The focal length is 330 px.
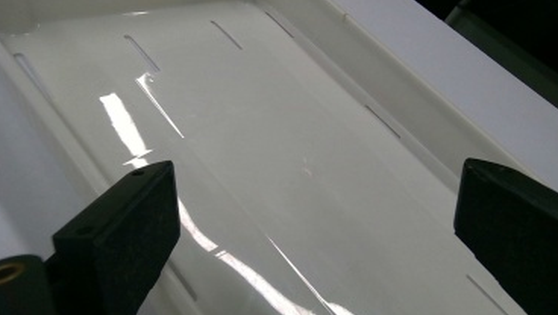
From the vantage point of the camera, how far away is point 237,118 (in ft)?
0.632

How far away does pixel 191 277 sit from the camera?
0.437ft

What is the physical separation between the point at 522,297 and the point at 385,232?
0.109 meters

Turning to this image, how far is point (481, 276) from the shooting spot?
0.186 metres

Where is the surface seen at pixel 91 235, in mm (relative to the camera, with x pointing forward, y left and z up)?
(58, 32, -13)

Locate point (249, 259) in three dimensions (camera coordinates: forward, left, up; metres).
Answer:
(0.146, 0.013, -0.045)

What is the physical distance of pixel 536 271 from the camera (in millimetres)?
68

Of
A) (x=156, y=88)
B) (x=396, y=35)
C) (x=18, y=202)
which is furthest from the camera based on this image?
(x=396, y=35)

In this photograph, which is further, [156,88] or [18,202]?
[156,88]

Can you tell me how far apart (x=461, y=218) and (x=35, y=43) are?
8.40 inches

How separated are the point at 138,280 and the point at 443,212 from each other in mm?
191

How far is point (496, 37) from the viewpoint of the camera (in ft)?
5.061

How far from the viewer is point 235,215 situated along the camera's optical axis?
0.511 ft

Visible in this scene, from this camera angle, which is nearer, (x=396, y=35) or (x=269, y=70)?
(x=269, y=70)

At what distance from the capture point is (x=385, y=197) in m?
0.197

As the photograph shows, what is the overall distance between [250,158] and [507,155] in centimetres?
16.2

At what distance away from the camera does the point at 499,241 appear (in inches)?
3.08

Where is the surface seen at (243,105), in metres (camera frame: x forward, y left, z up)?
(0.201, 0.021, 0.032)

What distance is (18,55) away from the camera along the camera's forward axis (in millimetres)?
168

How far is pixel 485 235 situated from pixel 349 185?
0.363ft

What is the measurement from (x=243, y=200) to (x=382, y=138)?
0.384 ft

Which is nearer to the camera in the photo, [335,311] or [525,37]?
[335,311]

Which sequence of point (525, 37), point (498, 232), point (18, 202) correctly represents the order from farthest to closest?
point (525, 37), point (18, 202), point (498, 232)
